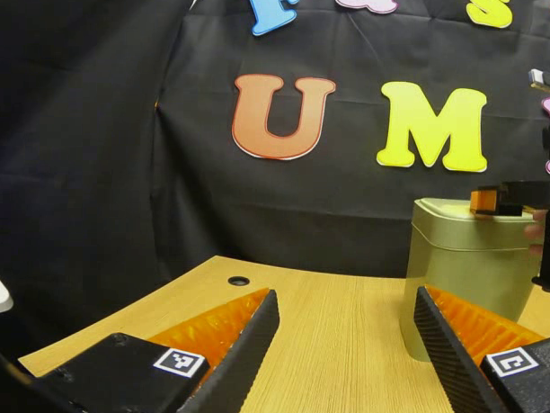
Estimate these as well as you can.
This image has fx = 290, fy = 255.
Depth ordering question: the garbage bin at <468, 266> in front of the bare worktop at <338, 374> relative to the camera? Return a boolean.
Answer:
true
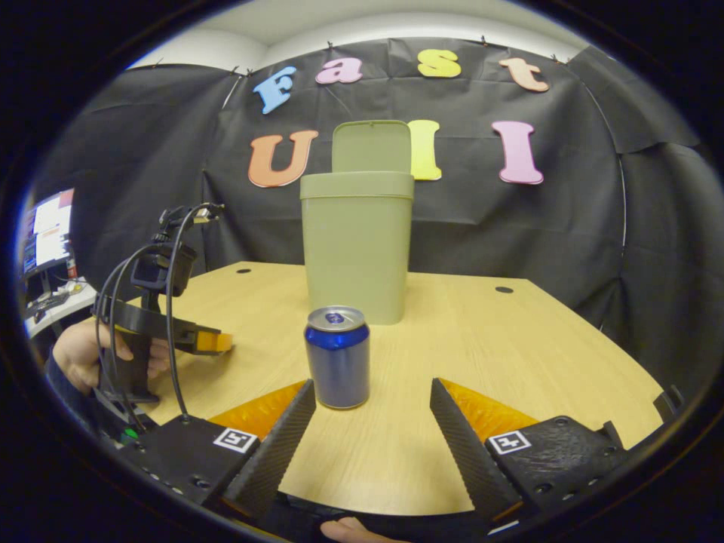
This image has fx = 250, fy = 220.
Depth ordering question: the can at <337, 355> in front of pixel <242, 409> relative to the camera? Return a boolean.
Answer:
false
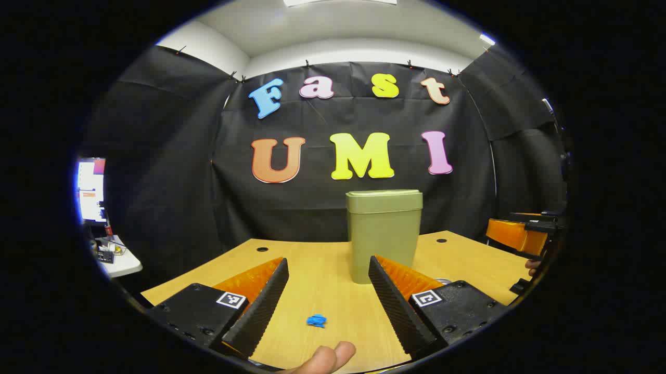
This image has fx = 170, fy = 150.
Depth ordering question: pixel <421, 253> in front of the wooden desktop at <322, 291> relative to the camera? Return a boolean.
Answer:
false
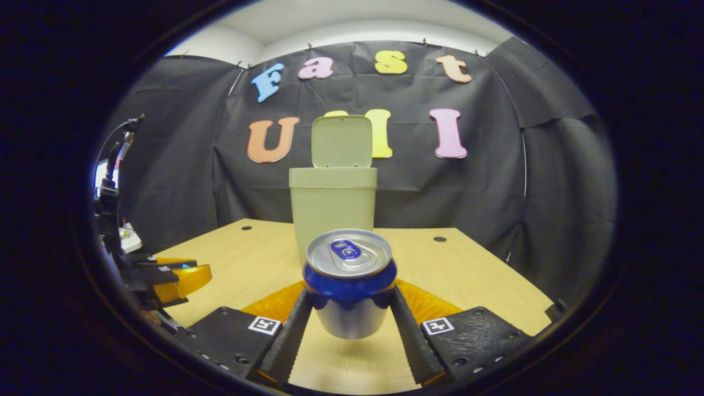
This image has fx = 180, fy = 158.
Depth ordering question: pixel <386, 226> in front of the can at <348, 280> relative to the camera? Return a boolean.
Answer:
false
